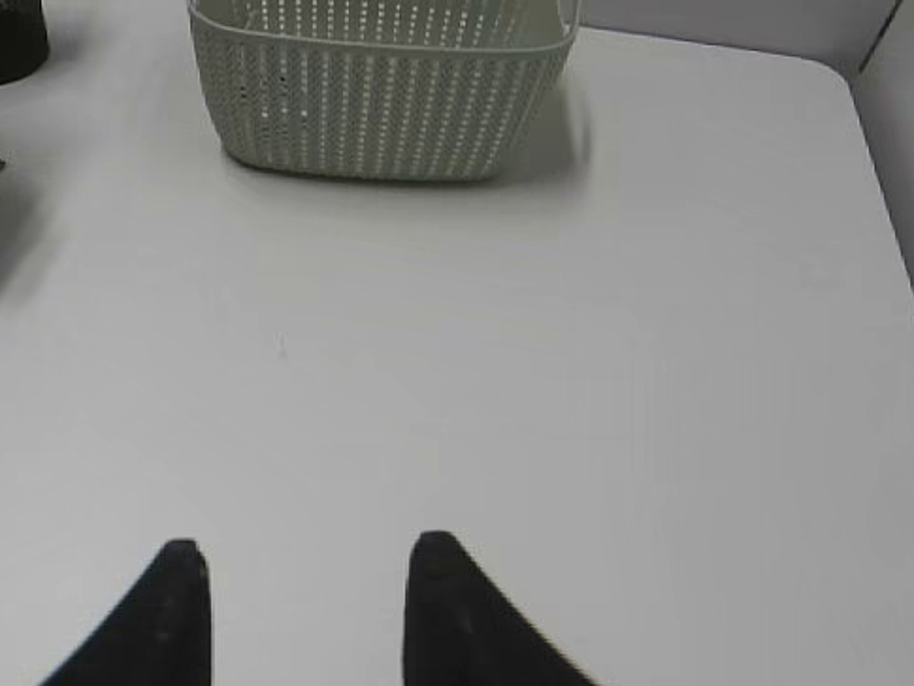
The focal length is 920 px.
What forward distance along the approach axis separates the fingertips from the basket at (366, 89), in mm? About 408 mm, forward only.
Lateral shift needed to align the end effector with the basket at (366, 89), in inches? Roughly 1.4 in to the right.
